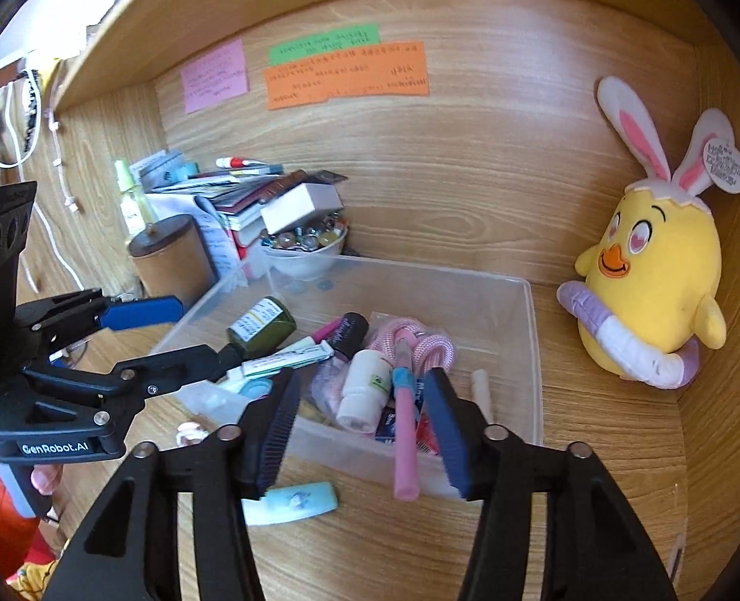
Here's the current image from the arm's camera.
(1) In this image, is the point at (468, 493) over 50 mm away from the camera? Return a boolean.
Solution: True
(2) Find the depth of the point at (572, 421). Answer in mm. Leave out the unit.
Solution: 190
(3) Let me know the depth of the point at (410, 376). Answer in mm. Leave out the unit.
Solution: 172
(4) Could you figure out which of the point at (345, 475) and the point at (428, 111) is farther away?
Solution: point at (428, 111)
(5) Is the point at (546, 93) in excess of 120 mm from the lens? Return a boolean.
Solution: True
